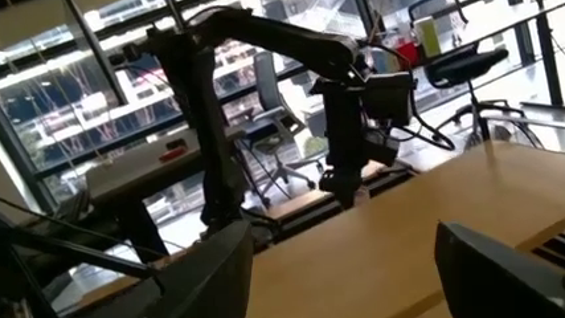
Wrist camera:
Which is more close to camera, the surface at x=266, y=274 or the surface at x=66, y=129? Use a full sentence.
For the surface at x=266, y=274 versus the surface at x=66, y=129, closer to the camera is the surface at x=266, y=274.
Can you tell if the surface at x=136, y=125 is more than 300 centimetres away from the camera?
Yes
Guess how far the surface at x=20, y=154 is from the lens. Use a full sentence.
From the look of it, the surface at x=20, y=154 is 356 centimetres from the camera.
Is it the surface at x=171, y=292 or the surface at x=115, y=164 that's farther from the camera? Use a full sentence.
Comparing the surface at x=115, y=164 and the surface at x=171, y=292, the more distant object is the surface at x=115, y=164.
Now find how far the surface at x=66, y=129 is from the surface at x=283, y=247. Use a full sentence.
The 3D distance between the surface at x=283, y=247 and the surface at x=66, y=129 comes to 358 centimetres.
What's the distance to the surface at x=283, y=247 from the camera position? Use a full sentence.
Along the camera's viewing axis, the surface at x=283, y=247 is 47 centimetres out.
